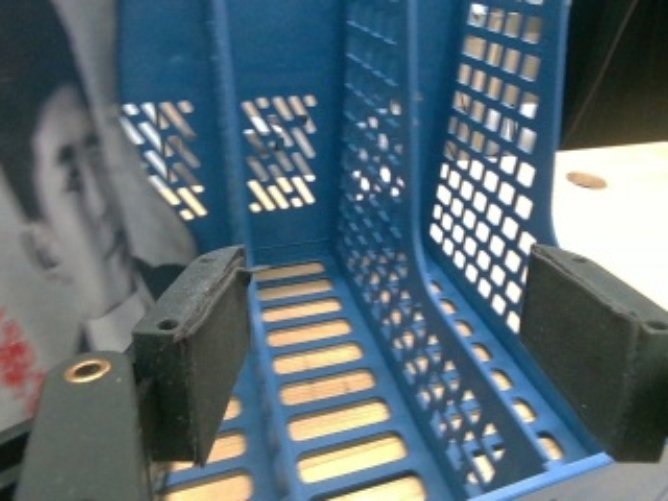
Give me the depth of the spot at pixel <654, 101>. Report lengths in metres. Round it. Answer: About 1.51 m
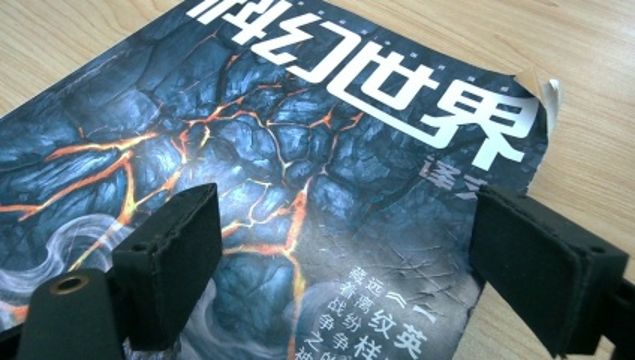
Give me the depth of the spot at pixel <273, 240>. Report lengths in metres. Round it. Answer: About 0.11 m
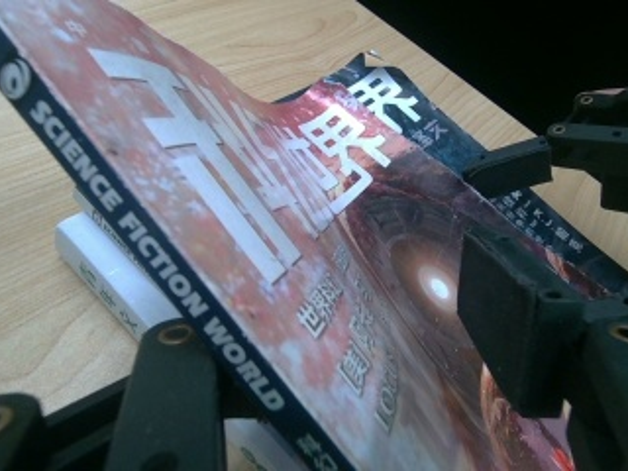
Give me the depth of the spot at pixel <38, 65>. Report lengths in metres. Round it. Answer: About 0.06 m
